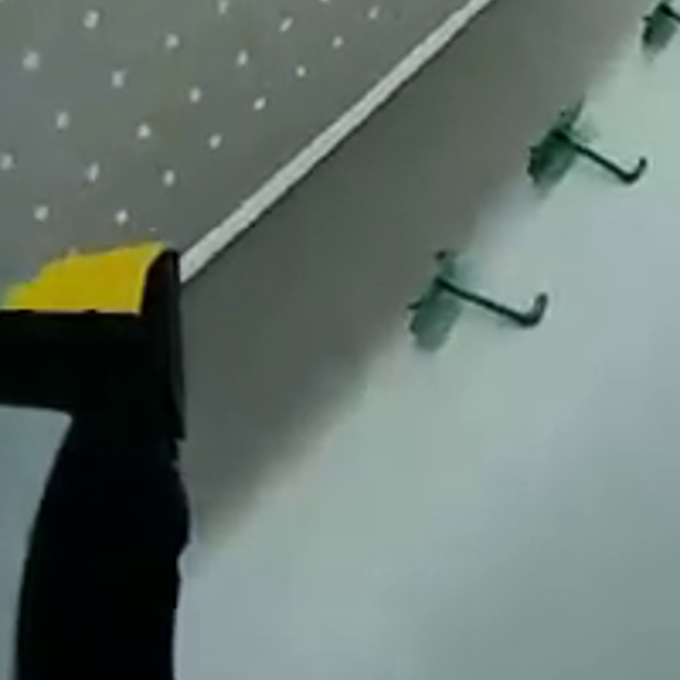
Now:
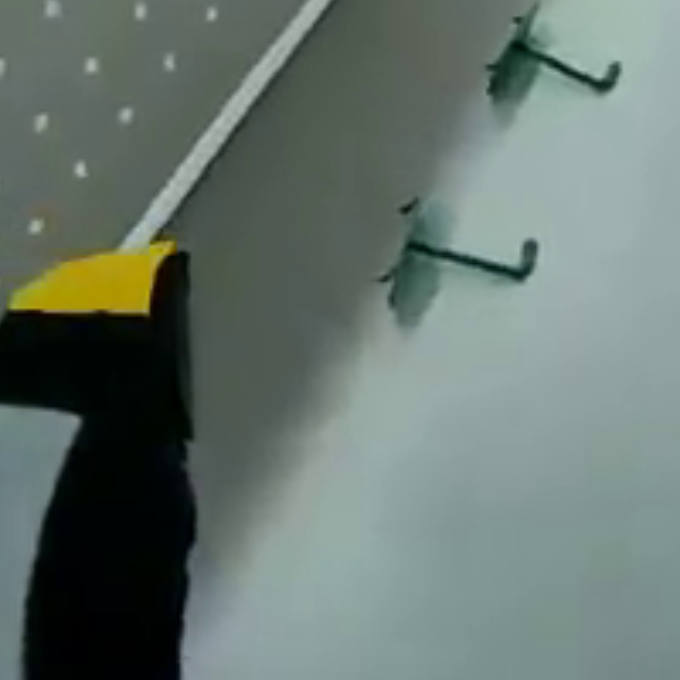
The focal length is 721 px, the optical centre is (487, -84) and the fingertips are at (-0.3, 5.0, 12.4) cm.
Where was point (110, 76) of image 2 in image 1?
[160, 143]
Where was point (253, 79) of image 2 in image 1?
[293, 165]
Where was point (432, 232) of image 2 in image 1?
[461, 275]
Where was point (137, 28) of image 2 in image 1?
[190, 108]
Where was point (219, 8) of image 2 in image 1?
[268, 100]
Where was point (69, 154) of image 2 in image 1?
[114, 202]
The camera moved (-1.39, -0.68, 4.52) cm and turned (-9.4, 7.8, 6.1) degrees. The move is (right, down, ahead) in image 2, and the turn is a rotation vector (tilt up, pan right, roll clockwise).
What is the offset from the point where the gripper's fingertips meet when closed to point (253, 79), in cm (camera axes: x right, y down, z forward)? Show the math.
In image 1: (293, 165)
Lens distortion: too large to triangulate
Depth ~ 28.1 cm
Right of the camera ~ -9.7 cm
Down from the camera ~ 6.8 cm
From the fingertips = (right, down, depth) - fingertips = (-9.7, 6.8, 28.1) - (-0.3, 5.0, 12.4) = (-9.4, 1.8, 15.7) cm
If I closed now, would that point be between the fingertips? no
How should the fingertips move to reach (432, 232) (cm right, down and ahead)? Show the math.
In image 1: (461, 275)
Lens distortion: too large to triangulate
Depth ~ 22.9 cm
Right of the camera ~ -1.9 cm
Down from the camera ~ 10.8 cm
From the fingertips = (right, down, depth) - fingertips = (-1.9, 10.8, 22.9) - (-0.3, 5.0, 12.4) = (-1.6, 5.8, 10.5) cm
If I closed now, would that point be between the fingertips? no
